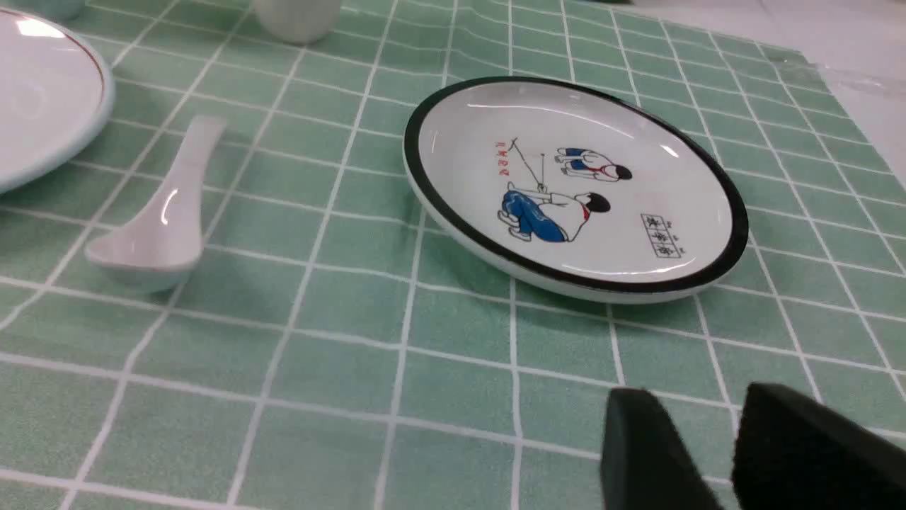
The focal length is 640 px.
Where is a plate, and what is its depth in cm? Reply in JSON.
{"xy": [561, 181], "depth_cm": 37.4}
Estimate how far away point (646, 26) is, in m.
0.588
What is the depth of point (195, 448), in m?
0.222
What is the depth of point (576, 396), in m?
0.272
